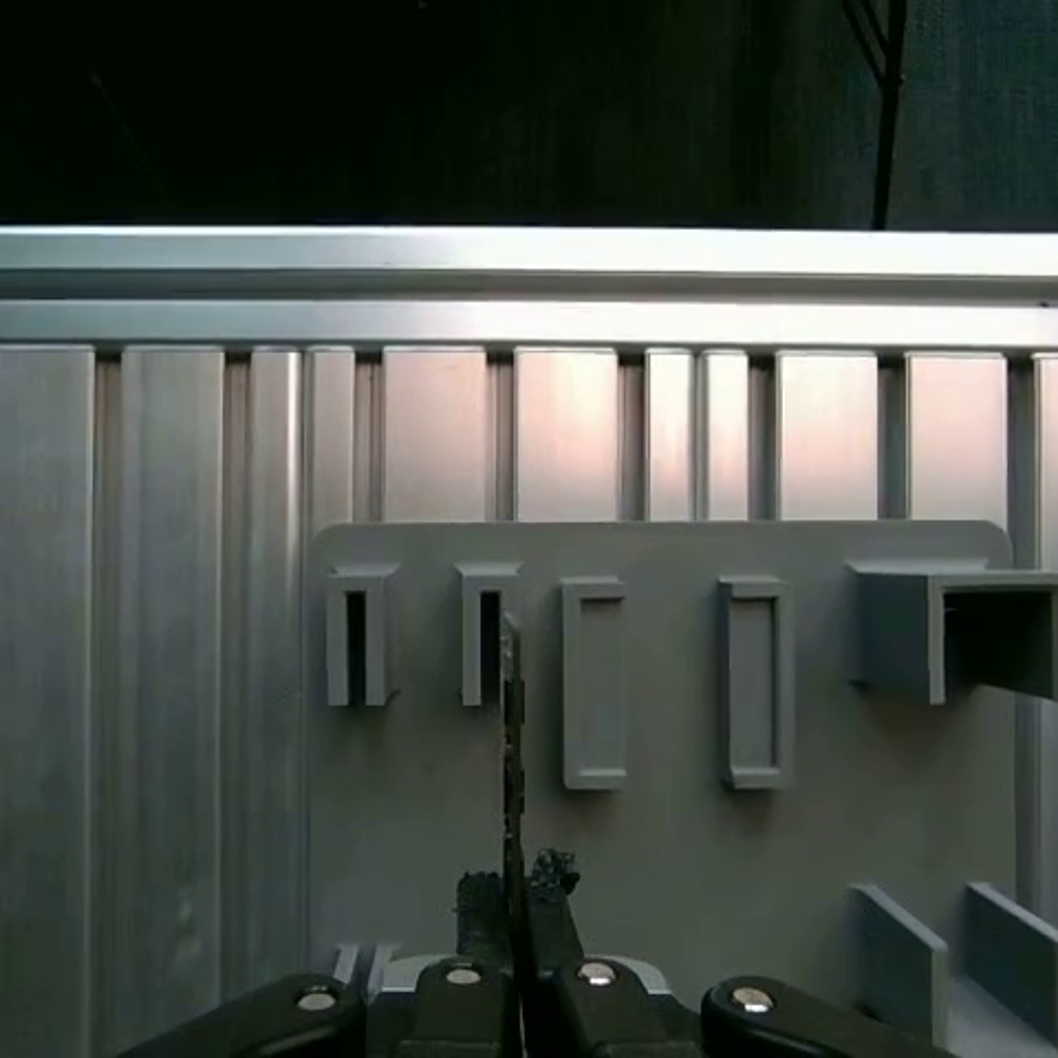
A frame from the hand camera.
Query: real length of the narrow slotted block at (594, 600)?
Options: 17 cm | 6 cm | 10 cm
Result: 6 cm
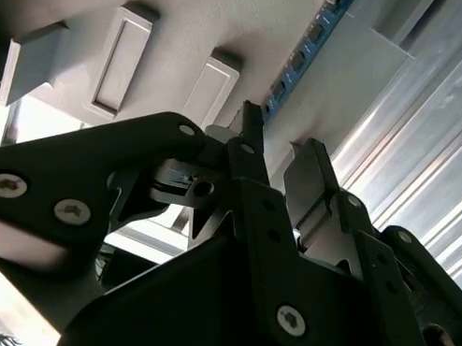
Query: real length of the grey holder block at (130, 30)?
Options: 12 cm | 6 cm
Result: 6 cm
